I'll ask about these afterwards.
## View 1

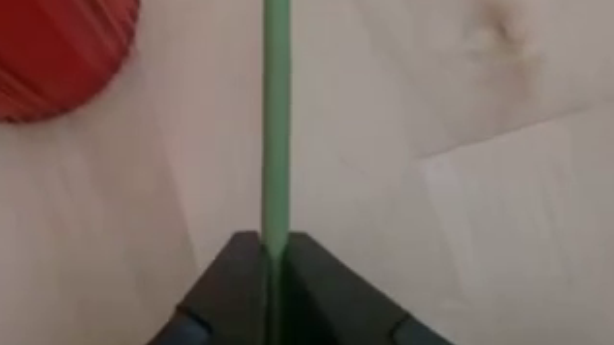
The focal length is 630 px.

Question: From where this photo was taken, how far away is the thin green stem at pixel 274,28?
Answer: About 131 mm.

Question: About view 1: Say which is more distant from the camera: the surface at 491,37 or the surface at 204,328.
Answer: The surface at 491,37.

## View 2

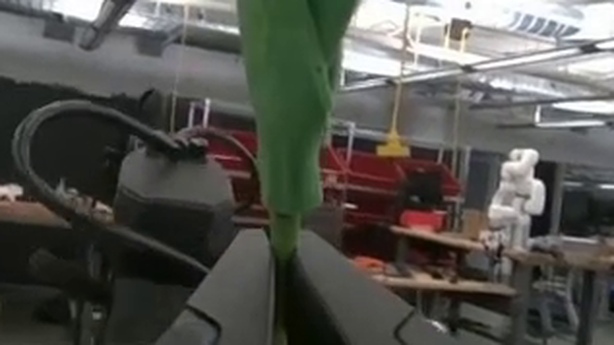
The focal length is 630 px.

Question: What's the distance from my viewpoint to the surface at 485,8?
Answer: About 4997 mm.

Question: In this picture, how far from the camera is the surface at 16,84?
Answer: About 4294 mm.

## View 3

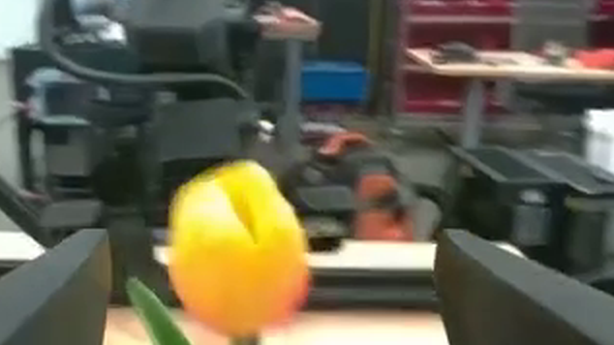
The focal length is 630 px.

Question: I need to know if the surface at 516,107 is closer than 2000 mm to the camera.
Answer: No.

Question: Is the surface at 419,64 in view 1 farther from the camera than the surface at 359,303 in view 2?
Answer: Yes.

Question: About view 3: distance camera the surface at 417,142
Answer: About 3930 mm.

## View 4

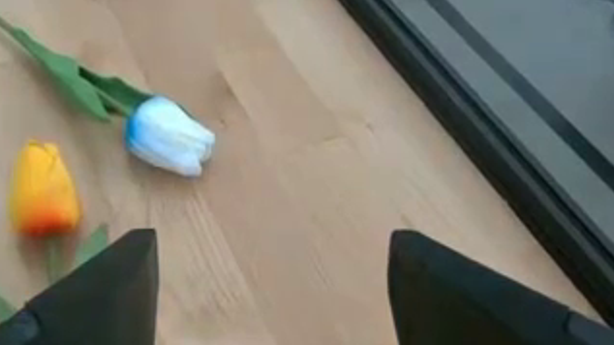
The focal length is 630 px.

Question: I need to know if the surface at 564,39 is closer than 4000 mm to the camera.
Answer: Yes.

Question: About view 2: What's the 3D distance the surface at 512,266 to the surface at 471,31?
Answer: About 2281 mm.

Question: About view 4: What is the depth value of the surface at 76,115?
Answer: About 332 mm.

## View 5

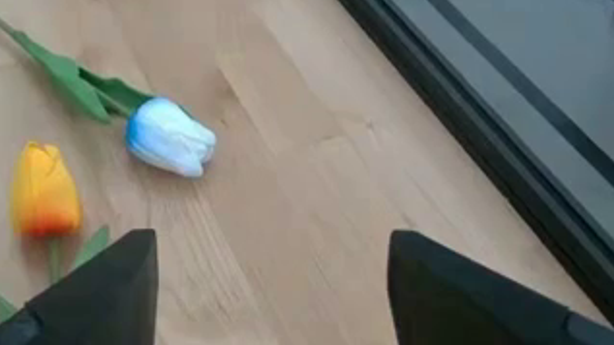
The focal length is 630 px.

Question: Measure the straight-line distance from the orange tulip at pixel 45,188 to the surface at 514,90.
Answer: About 1731 mm.

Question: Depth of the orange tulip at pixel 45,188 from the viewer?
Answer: About 262 mm.

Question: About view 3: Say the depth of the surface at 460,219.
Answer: About 2491 mm.

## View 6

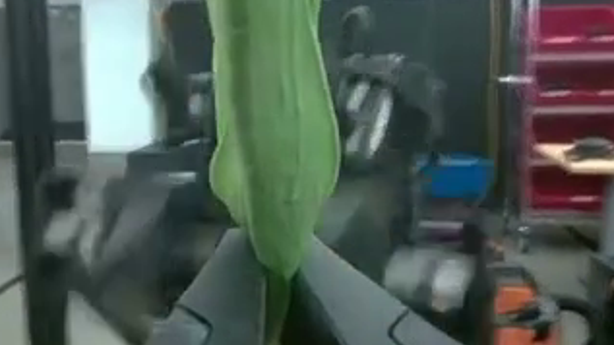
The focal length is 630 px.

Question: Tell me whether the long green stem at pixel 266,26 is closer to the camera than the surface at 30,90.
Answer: Yes.

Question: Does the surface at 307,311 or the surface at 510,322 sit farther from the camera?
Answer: The surface at 510,322.

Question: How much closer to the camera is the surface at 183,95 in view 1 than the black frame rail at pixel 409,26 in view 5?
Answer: 288 mm.

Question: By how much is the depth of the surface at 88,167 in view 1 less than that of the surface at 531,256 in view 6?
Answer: 3502 mm.

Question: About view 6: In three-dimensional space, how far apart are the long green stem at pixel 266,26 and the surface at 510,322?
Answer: About 2145 mm.

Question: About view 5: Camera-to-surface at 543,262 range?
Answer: About 341 mm.

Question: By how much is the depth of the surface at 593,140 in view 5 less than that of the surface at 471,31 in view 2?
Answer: 3605 mm.

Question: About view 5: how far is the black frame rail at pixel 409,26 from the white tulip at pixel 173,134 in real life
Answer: About 187 mm.

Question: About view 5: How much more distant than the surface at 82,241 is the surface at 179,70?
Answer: About 87 mm.

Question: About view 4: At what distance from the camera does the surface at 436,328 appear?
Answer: About 91 mm.

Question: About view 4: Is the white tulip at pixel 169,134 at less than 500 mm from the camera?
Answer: Yes.

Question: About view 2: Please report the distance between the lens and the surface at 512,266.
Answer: About 3877 mm.

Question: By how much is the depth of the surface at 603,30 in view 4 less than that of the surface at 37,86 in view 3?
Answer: 360 mm.

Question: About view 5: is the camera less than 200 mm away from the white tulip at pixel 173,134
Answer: No.

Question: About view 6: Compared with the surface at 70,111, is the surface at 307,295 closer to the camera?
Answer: Yes.

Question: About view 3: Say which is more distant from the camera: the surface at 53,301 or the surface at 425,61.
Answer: The surface at 425,61.

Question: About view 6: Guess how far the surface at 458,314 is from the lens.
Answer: About 254 mm.

